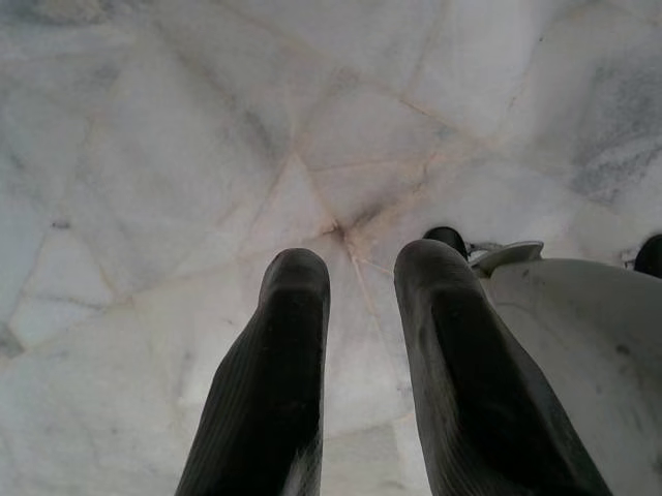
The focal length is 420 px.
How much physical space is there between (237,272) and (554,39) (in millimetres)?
571

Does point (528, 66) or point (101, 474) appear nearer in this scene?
point (528, 66)

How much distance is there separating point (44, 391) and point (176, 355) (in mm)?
242

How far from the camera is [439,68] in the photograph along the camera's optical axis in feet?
1.972

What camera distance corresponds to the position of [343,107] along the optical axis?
616mm

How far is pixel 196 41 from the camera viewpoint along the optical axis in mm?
626

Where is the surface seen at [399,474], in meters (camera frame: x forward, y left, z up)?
(0.658, -0.104, -0.360)

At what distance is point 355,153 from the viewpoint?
619 mm

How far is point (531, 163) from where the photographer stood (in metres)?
0.600

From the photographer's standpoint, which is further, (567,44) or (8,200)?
(8,200)

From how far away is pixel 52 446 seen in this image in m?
0.709

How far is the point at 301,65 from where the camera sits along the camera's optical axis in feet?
2.020

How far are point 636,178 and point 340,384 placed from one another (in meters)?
0.526

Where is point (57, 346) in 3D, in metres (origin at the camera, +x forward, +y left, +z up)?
(0.689, 0.457, -0.165)

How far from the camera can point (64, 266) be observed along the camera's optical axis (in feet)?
2.216

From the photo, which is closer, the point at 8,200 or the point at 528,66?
the point at 528,66

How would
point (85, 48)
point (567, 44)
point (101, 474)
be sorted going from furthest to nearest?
point (101, 474), point (85, 48), point (567, 44)

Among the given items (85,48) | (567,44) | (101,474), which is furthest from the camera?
(101,474)

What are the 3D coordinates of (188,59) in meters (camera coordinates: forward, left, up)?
(0.629, 0.218, 0.283)

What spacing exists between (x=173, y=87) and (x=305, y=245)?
31.3cm

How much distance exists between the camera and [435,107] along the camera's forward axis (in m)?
0.605

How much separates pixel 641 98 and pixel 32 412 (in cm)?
106.7

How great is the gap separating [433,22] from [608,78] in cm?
25.7
